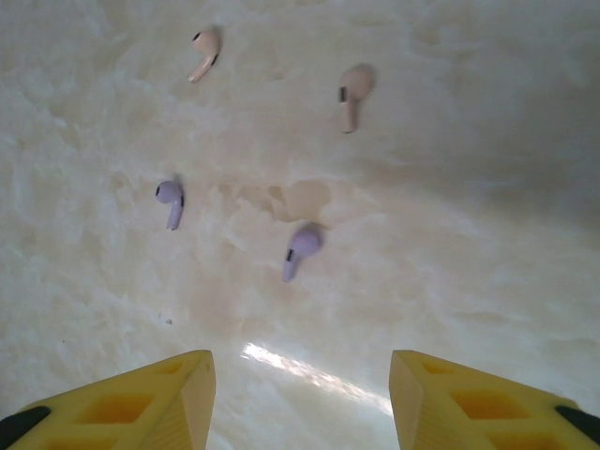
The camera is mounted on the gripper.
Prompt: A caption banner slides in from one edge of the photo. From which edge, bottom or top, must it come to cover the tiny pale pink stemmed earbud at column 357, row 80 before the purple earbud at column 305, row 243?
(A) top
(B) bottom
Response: (A) top

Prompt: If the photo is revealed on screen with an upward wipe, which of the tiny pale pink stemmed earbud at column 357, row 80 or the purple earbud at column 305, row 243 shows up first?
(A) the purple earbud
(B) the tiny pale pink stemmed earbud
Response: (A) the purple earbud

